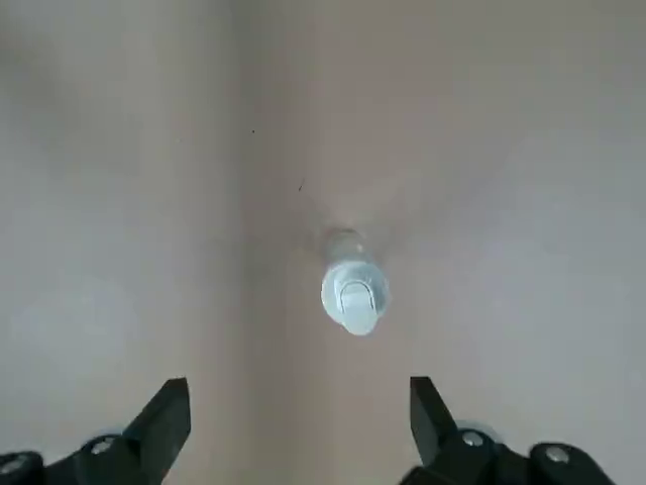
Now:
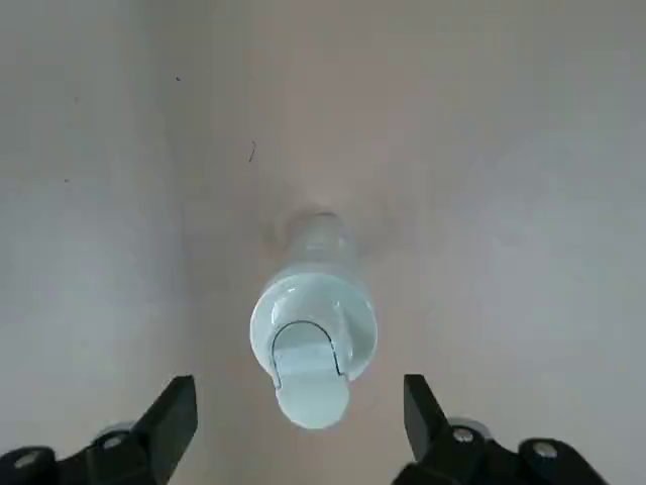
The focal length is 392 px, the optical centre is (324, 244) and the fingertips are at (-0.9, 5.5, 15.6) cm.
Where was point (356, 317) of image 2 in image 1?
[381, 287]
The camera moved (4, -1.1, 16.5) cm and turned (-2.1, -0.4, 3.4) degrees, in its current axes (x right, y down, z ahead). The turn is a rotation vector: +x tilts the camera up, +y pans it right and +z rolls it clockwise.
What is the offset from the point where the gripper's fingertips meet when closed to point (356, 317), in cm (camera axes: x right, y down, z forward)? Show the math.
In image 1: (381, 287)
Lens distortion: small
Corrected for the turn = (381, 287) rotated by (2.1, 0.4, -3.4) degrees = (386, 269)
Disparity in y = 269 - 317 = -48 px
Pixels from centre = 269 - 244 = 25 px
Depth = (focal length * move down - pixels from centre * move ahead) / disparity = (392 * (-1.1) - 25 * 16.5) / (-48) = (-431.2 - 412.5) / (-48) = -843.7 / (-48) = 17.6 cm
Right of the camera = (x - centre x) * depth / focal length = (356 - 324) * 17.6 / 392 = 1.4 cm
Down from the camera = (y - centre y) * depth / focal length = (317 - 244) * 17.6 / 392 = 3.3 cm
Offset = (right, down, depth) - fingertips = (1.4, 3.3, 17.6) - (-0.9, 5.5, 15.6) = (2.3, -2.2, 2.0) cm
Between the fingers? no
